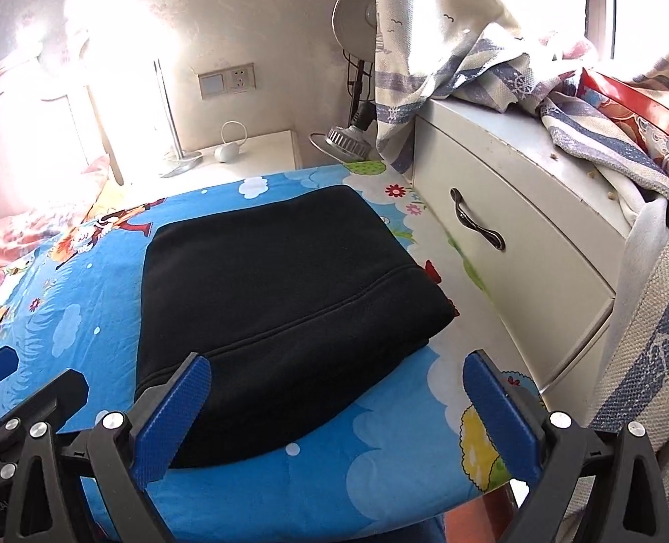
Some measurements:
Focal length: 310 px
camera range to the dark curved handle at (x=466, y=219)	33.3 centimetres
further back: the surface at (x=440, y=398) or the surface at (x=469, y=214)	the surface at (x=469, y=214)
extra camera distance the surface at (x=236, y=74) compared to the surface at (x=407, y=368)	46.1 centimetres
camera depth of the surface at (x=520, y=281)	27.9 centimetres
estimated depth of the surface at (x=305, y=198)	36.1 centimetres
the surface at (x=166, y=225) distance from viewpoint	36.3 centimetres
straight-line distance the dark curved handle at (x=466, y=219) to the surface at (x=440, y=398)	20.1 centimetres
